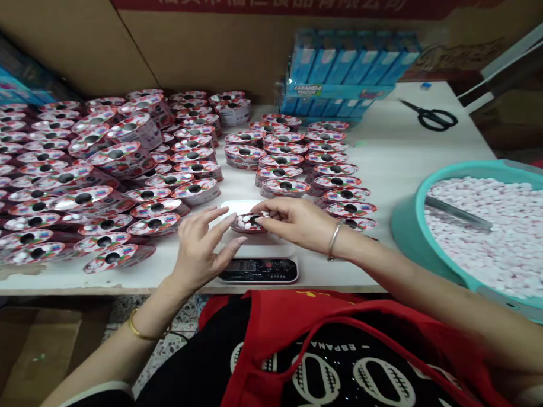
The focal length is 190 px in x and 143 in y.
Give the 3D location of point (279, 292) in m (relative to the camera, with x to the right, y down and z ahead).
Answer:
(0.009, 0.164, 0.256)

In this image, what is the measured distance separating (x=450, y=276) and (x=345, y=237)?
0.755 feet

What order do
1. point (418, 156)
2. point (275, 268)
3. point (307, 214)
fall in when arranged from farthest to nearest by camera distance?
1. point (418, 156)
2. point (275, 268)
3. point (307, 214)

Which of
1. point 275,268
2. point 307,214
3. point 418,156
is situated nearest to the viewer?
point 307,214

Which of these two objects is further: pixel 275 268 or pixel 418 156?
pixel 418 156

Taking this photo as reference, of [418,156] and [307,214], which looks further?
[418,156]

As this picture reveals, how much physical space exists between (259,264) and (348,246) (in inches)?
7.67

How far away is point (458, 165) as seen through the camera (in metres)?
0.371

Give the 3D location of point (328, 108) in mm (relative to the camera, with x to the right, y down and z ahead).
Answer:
(130, -295, 470)

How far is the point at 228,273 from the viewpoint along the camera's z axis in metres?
0.320

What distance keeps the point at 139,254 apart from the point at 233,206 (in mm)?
201

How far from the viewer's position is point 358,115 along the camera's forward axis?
1.614ft

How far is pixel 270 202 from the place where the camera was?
23.5 centimetres

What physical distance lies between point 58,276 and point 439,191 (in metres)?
0.763

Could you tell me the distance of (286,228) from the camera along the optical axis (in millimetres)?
213

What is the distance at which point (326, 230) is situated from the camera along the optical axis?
7.72 inches

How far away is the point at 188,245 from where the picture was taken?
226mm

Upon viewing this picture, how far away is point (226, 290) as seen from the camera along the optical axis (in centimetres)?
32.6

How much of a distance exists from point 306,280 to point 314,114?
0.496 meters

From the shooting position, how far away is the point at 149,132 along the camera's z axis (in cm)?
32.8

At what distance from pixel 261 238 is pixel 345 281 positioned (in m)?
0.193

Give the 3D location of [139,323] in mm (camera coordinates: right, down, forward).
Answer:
(-165, 199, 206)
